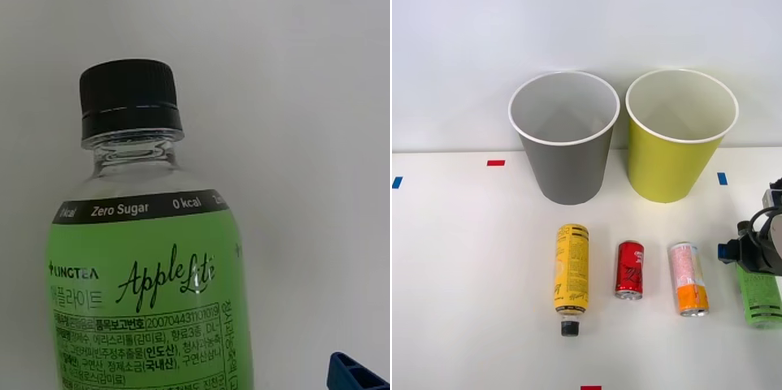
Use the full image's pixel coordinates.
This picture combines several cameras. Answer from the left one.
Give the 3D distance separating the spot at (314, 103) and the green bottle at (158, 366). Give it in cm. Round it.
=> 13
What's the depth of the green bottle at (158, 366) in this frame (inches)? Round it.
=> 4
